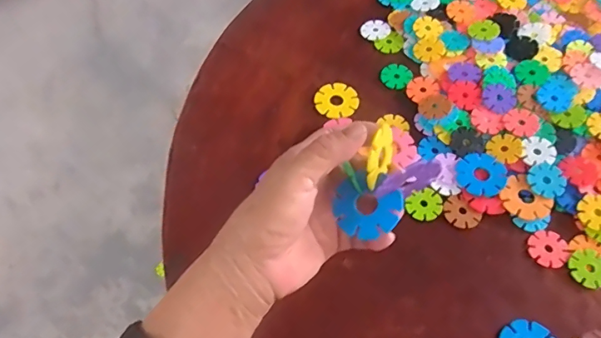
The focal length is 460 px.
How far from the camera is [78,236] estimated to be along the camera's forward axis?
97.6 centimetres

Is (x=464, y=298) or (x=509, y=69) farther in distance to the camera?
(x=509, y=69)

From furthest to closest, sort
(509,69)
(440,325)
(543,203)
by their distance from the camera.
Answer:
(509,69) > (543,203) > (440,325)

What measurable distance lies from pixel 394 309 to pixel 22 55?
49.61 inches

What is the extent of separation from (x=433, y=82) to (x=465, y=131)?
0.07 m

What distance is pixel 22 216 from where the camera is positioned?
1.00m

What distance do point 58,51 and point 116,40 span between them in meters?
0.16

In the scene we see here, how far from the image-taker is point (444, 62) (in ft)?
1.56

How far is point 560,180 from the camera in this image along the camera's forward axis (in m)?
0.40

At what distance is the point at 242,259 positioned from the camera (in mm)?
261

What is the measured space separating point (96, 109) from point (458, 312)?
3.267ft

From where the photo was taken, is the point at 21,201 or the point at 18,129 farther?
the point at 18,129

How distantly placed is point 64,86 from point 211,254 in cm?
109.3

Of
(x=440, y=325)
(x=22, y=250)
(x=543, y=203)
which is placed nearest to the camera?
(x=440, y=325)

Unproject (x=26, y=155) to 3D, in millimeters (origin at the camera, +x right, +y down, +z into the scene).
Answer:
(-632, -32, 1070)

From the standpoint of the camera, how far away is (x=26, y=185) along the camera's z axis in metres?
1.02

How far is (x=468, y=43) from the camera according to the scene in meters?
0.49

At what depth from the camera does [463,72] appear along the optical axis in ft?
1.52

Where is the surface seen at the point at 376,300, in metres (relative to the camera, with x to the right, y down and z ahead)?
(0.060, 0.104, 0.367)

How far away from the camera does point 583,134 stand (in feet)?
1.40

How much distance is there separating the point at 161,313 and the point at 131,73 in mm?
999

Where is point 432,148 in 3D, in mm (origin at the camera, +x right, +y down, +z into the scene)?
(123, -19, 434)

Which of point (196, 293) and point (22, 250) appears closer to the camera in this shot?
point (196, 293)
